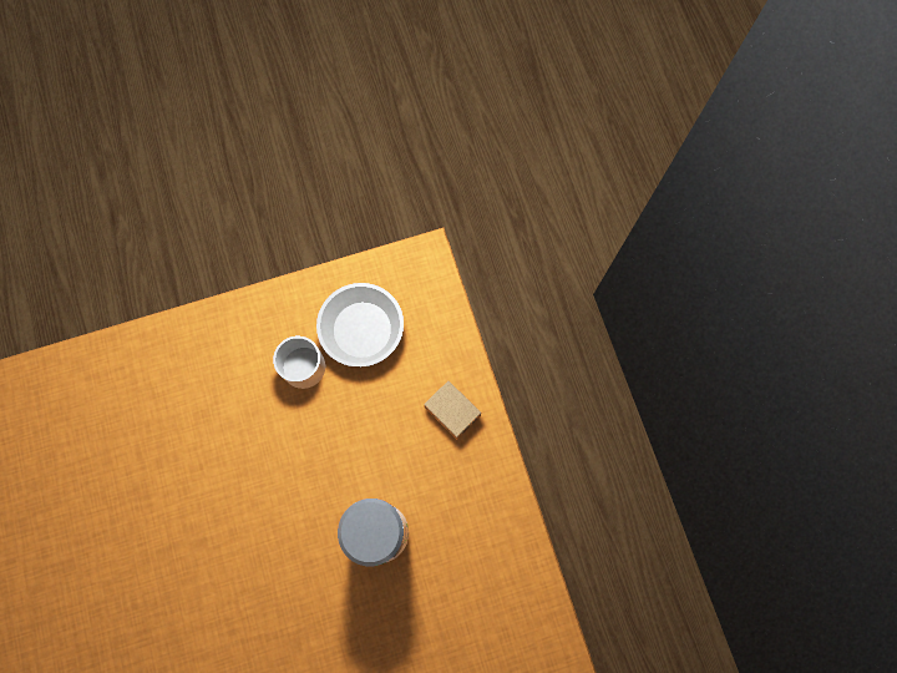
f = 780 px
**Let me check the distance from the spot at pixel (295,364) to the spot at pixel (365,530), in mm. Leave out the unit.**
250

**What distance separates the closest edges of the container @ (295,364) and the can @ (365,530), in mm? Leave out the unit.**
157

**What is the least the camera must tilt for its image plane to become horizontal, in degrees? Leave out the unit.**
15

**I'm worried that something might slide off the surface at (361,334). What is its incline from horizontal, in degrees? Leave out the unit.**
0

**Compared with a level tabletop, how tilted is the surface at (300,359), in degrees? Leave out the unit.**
0

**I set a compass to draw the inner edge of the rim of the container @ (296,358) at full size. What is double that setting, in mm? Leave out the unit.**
49

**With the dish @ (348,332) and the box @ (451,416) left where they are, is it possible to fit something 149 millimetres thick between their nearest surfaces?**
No.

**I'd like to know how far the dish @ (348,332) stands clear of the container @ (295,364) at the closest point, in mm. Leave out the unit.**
5

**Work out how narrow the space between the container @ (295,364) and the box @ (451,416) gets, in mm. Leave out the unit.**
128

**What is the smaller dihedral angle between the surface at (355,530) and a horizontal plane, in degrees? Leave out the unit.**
0

